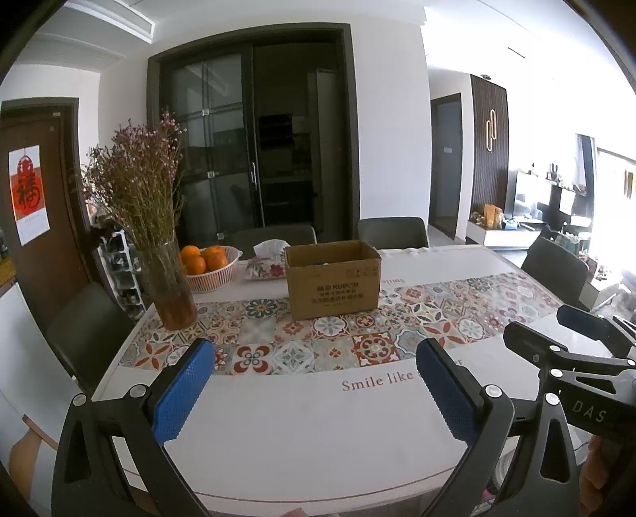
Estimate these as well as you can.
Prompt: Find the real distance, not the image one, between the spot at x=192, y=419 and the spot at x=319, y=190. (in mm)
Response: approx. 1834 mm

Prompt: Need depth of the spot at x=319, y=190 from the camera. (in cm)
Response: approx. 191.4 cm

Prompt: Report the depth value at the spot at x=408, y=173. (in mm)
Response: approx. 1655 mm

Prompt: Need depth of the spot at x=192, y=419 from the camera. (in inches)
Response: approx. 14.1 in

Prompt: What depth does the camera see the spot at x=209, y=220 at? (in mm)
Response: approx. 1816 mm

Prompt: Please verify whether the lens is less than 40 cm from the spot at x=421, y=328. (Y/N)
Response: N

